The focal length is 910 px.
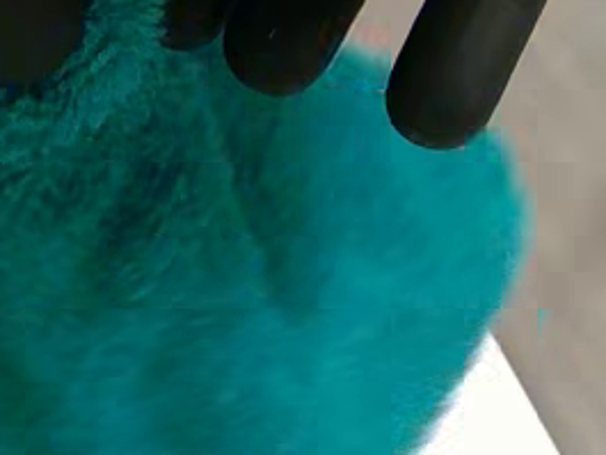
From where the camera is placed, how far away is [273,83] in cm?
13.9

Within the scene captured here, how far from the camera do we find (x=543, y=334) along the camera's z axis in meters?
0.673

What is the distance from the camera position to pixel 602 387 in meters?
0.651

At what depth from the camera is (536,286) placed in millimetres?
677

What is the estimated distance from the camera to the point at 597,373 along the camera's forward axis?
0.653m

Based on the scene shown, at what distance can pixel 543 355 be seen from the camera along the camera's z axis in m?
0.671

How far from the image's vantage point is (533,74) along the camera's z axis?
2.268 ft

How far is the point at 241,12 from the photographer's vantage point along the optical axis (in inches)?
5.36

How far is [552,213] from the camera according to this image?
0.676 meters
